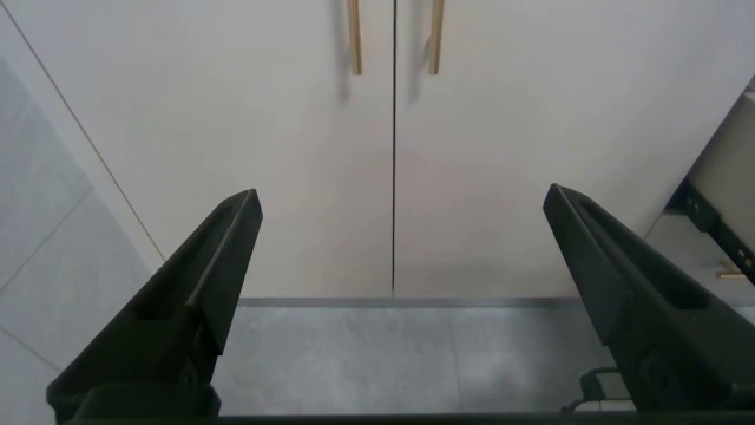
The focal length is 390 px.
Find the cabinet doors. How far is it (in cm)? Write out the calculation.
Pixel: (496, 165)
Edge pixels: (396, 148), (702, 148)
Size in pixels = 702 - 396 = 306 px
Actual size ~ 36.3 cm
Distance = focal length * actual size / size in pixels = 390 * 36.3 / 306 = 46.3 cm
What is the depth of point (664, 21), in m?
0.345
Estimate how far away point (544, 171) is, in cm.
47.1
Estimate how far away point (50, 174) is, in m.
0.420
